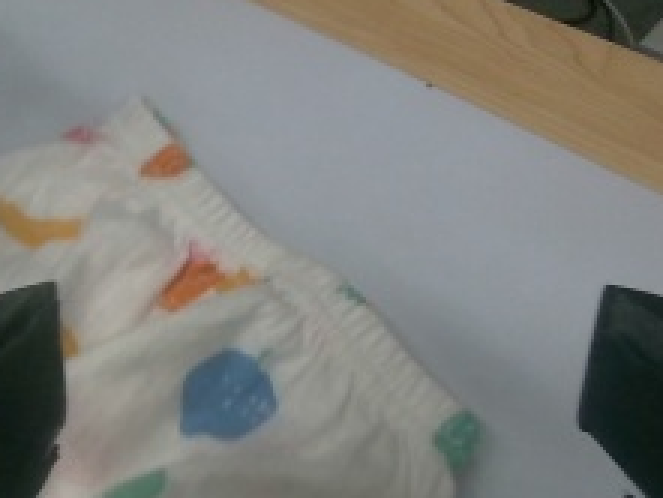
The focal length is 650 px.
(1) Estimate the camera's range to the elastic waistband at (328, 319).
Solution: About 186 mm
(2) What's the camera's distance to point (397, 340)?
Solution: About 191 mm
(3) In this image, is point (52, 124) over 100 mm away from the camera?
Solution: Yes
